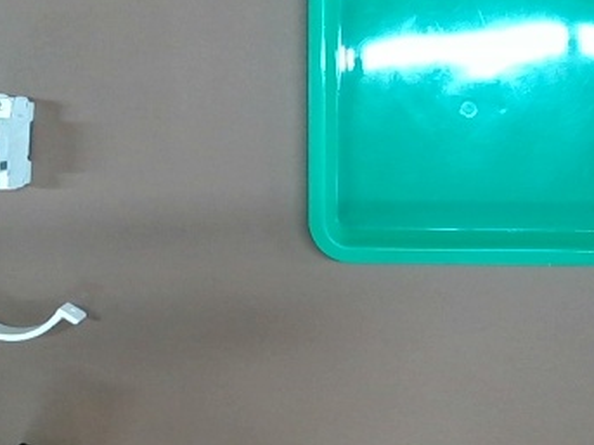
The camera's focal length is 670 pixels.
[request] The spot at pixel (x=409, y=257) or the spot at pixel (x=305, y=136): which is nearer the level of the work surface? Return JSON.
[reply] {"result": "spot at pixel (x=305, y=136)"}
